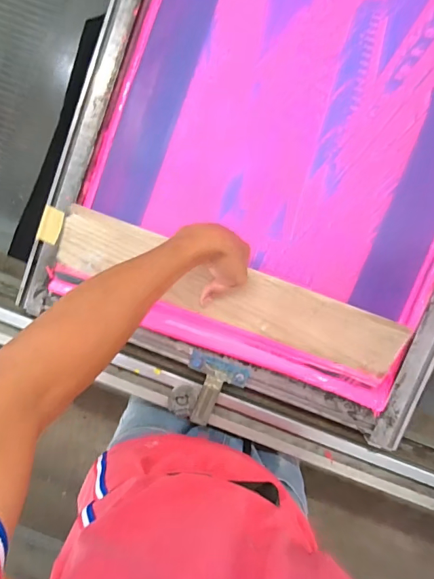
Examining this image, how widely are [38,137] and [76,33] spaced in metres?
0.150

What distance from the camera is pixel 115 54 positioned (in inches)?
21.45

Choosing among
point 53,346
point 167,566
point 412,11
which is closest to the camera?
point 167,566

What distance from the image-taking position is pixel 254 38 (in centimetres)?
55.0

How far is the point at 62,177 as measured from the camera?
570mm

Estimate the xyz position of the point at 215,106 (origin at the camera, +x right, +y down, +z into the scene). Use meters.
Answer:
(-0.002, -0.251, 0.563)

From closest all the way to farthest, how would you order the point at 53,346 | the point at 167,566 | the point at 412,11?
the point at 167,566
the point at 53,346
the point at 412,11

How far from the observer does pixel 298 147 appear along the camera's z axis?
1.829 feet

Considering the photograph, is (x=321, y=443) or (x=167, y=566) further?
(x=321, y=443)

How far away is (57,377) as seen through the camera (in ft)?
1.106

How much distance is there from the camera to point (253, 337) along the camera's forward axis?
55.2 centimetres

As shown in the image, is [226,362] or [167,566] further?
[226,362]

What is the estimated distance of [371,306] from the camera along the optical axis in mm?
573

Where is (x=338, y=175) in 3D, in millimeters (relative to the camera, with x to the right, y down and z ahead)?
(166, -156, 563)

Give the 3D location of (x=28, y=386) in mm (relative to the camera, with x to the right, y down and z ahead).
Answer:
(-142, 73, 308)

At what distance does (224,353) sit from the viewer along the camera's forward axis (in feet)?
1.873

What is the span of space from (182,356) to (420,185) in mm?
402

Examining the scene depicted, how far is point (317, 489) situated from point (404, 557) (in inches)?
13.09

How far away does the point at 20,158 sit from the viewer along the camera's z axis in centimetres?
59.5

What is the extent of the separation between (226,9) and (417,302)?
47.2cm

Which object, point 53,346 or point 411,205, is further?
point 411,205

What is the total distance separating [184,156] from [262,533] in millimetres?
461

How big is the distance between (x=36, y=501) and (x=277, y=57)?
4.817 ft
